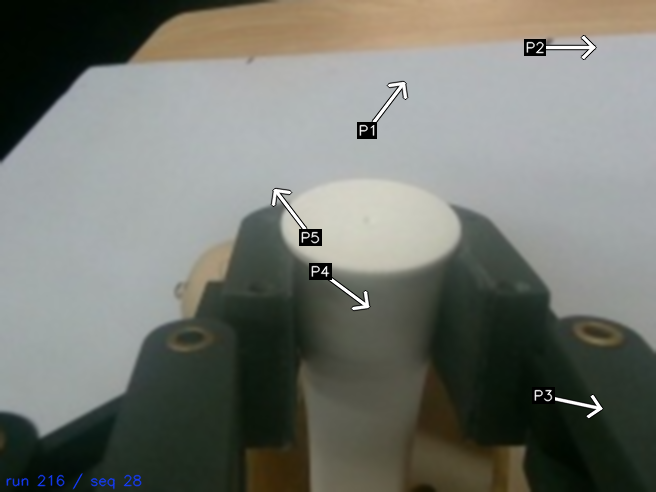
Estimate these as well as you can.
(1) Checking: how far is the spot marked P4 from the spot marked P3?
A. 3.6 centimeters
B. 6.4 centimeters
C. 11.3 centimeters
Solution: A.
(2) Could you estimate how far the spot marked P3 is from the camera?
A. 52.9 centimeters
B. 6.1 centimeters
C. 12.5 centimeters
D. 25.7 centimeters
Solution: B.
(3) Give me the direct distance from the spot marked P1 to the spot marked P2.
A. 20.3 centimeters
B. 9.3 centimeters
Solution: B.
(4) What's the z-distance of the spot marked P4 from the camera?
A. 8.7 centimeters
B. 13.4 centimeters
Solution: A.
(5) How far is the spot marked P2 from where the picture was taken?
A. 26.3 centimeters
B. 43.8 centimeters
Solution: A.
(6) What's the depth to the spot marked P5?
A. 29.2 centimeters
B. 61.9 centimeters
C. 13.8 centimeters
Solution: A.
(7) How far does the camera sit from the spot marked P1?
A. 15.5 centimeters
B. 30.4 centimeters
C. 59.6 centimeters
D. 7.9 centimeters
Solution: B.
